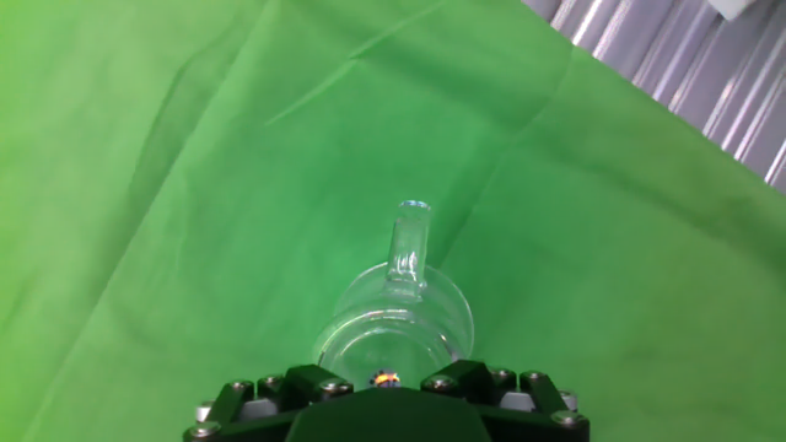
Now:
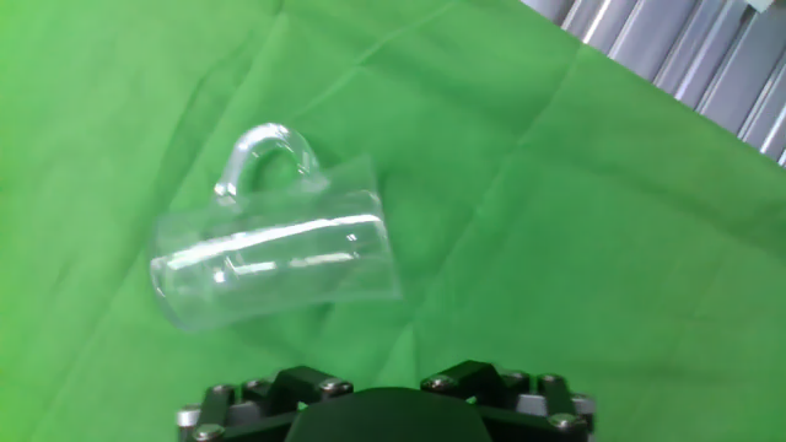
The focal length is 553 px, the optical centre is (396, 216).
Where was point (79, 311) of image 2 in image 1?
[37, 337]
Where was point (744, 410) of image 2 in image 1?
[700, 390]
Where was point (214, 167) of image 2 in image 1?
[196, 170]
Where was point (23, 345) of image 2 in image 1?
out of view
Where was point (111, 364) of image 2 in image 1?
[77, 393]
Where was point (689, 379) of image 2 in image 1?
[655, 365]
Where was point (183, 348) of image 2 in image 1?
[162, 370]
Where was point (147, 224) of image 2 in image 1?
[118, 235]
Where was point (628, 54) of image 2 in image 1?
[614, 56]
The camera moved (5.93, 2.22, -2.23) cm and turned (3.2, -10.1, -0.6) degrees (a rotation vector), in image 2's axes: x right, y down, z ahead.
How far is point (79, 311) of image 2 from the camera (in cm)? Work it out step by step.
In image 1: (37, 337)
Lens distortion: small
Corrected for the turn = (37, 337) rotated by (-3.2, 10.1, 0.6) degrees = (158, 354)
Parallax in x = 158 - 79 = 79 px
Pixels from centre = 158 - 396 = -238 px
Depth = (focal length * move right - pixels from centre * move ahead) / parallax = (553 * 5.93 - (-238) * (-2.23)) / 79 = (3279.29 - 530.74) / 79 = 2748.55 / 79 = 34.8 cm
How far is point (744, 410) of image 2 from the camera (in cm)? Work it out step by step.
In image 1: (700, 390)
Lens distortion: small
Corrected for the turn = (700, 390) rotated by (-3.2, 10.1, 0.6) degrees = (849, 454)
Parallax in x = 849 - 744 = 105 px
Pixels from centre = 849 - 396 = 453 px
Depth = (focal length * move right - pixels from centre * move ahead) / parallax = (553 * 5.93 - 453 * (-2.23)) / 105 = (3279.29 - (-1010.19)) / 105 = 4289.48 / 105 = 40.9 cm
